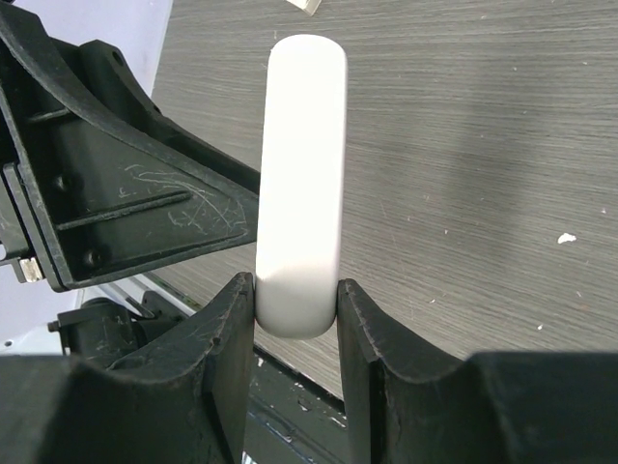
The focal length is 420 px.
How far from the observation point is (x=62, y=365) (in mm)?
37

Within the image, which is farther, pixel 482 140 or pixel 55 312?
pixel 55 312

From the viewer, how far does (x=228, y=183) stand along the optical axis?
15.8cm

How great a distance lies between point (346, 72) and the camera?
14.3 cm

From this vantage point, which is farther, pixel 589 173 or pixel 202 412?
pixel 589 173

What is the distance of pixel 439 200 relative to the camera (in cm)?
33.8

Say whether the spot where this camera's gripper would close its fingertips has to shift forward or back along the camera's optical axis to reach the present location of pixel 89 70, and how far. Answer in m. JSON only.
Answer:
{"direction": "forward", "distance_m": 0.036}

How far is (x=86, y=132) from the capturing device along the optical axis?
0.500ft

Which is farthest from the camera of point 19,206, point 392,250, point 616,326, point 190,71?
point 190,71

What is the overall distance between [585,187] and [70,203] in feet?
0.98

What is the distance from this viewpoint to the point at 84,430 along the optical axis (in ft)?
0.13

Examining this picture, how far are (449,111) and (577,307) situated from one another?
0.17 m

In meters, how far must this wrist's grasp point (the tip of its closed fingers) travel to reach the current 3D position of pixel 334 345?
0.26

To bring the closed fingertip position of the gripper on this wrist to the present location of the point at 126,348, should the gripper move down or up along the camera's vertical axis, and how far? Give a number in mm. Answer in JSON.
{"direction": "down", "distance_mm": 99}

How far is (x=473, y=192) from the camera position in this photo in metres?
0.32

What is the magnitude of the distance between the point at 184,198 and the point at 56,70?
61mm

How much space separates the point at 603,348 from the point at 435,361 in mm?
254

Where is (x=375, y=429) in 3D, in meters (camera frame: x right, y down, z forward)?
(0.012, 0.036, 0.075)

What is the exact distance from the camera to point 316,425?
390 millimetres

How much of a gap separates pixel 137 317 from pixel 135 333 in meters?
0.06

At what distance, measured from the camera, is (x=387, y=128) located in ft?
1.23

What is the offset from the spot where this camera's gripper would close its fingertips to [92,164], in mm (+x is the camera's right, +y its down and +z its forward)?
(-77, -45, 6)

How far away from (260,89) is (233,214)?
36.1 centimetres

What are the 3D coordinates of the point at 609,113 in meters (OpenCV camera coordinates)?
(0.196, -0.077, 0.272)

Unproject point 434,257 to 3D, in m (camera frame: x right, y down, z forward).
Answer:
(0.100, 0.021, 0.337)

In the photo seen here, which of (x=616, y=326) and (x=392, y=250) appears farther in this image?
(x=392, y=250)

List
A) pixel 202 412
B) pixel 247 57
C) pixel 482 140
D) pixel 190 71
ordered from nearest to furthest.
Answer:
pixel 202 412 → pixel 482 140 → pixel 247 57 → pixel 190 71
